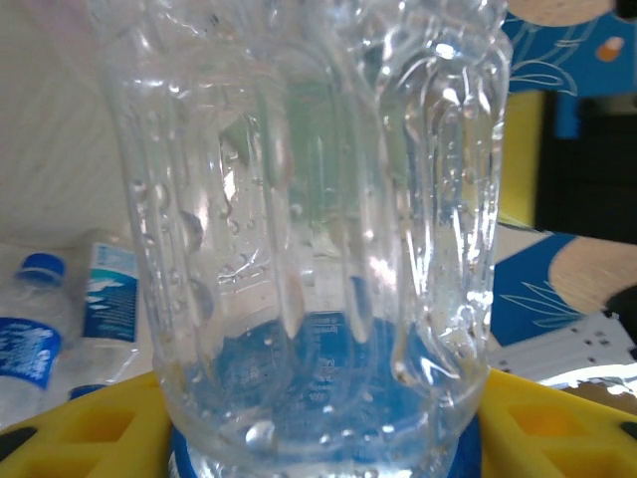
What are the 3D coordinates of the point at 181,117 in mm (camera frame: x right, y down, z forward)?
(-22, -20, 64)

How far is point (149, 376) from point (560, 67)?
72.1cm

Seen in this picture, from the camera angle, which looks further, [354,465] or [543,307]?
[543,307]

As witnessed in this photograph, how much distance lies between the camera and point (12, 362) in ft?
0.804

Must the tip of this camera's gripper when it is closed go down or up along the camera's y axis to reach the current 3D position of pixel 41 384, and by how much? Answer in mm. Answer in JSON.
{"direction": "down", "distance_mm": 62}

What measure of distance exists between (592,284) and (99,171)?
0.718 m

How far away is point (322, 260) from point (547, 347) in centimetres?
46.9

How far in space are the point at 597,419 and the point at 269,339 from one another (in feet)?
0.185

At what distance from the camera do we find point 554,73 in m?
0.603

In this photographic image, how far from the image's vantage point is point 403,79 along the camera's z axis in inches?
2.48

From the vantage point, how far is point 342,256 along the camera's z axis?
0.215 feet

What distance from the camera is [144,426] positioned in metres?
0.064

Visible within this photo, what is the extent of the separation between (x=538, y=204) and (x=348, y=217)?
0.476 ft

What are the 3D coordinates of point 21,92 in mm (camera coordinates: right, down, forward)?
(-171, -84, 223)

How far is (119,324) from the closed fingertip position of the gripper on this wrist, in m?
0.273

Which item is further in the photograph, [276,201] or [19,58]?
[19,58]

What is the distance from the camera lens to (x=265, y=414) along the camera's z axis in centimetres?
6.4

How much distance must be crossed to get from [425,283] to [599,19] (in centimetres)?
71.2

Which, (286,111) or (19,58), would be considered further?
(19,58)

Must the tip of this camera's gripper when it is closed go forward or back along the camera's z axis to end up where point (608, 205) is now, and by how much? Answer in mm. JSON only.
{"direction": "forward", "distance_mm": 68}

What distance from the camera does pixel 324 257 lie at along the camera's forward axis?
6.5cm

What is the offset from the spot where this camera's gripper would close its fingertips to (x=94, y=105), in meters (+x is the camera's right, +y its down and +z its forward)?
(-0.134, -0.113, 0.134)

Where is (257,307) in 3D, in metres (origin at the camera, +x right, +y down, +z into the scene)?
(-0.011, 0.012, 0.067)

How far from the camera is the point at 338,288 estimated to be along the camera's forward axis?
6.6 centimetres

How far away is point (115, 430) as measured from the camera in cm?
7.0

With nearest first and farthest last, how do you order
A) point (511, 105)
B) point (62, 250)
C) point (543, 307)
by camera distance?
point (511, 105) → point (62, 250) → point (543, 307)

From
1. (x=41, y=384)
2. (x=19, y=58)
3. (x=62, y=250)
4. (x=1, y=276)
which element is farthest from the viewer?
(x=62, y=250)
